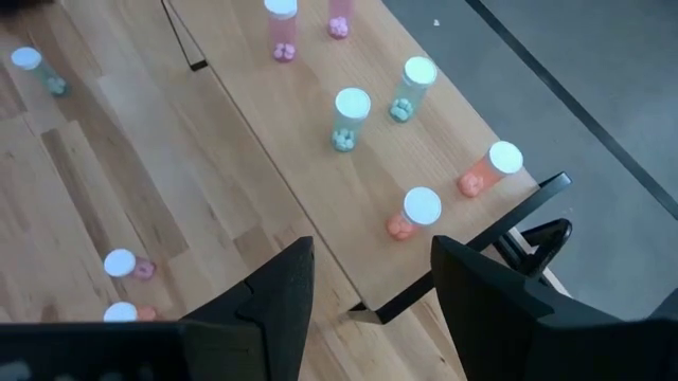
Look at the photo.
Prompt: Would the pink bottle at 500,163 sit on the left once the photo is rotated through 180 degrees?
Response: Yes

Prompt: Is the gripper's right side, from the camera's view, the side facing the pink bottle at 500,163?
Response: Yes

